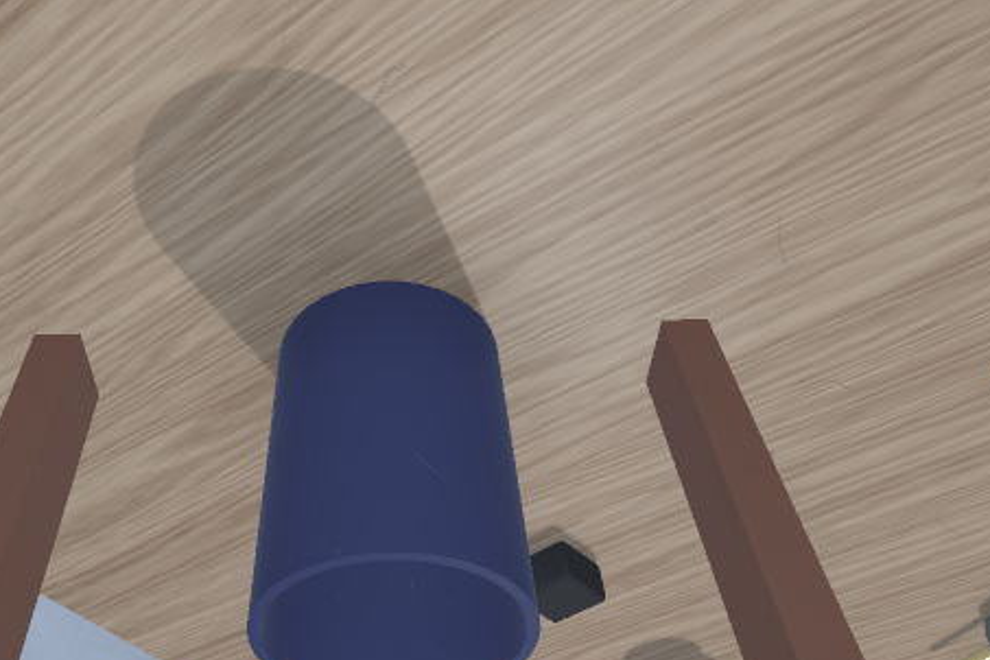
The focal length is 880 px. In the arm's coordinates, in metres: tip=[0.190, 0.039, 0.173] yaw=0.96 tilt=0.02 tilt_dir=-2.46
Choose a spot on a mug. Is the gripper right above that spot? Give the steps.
Mug: pixel (392, 486)
Going straight down, the gripper lands at: (372, 101)
Error right in the picture ≈ 0.003 m
Error up in the picture ≈ -0.060 m
Picture right, in the arm's axes = (cos(yaw), sin(yaw)) = (cos(0.96), sin(0.96)) = (0.574, 0.819)
Picture up, in the arm's axes = (-sin(yaw), cos(yaw)) = (-0.819, 0.574)
Move = error right * picture right + error up * picture up = 0.003 * (0.574, 0.819) + (-0.060) * (-0.819, 0.574) = (0.051, -0.032) m
New position = tip + move = (0.190, 0.039) + (0.051, -0.032) = (0.241, 0.007) m
Distance to move = sqrt(0.051^2 + (-0.032)^2) = 0.060 m
Lined up (within 0.02 m)? 0.060 >= 0.02, so no
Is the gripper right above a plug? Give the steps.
Plug: pixel (564, 582)
Going straight down, the gripper lands at: (372, 101)
Error right in the picture ≈ 0.068 m
Error up in the picture ≈ -0.197 m
Picture right, in the arm's axes = (cos(yaw), sin(yaw)) = (cos(0.96), sin(0.96)) = (0.574, 0.819)
Picture up, in the arm's axes = (-sin(yaw), cos(yaw)) = (-0.819, 0.574)
Move = error right * picture right + error up * picture up = 0.068 * (0.574, 0.819) + (-0.197) * (-0.819, 0.574) = (0.200, -0.057) m
New position = tip + move = (0.190, 0.039) + (0.200, -0.057) = (0.390, -0.018) m
Distance to move = sqrt(0.200^2 + (-0.057)^2) = 0.208 m
Lined up (within 0.02 m)? 0.208 >= 0.02, so no
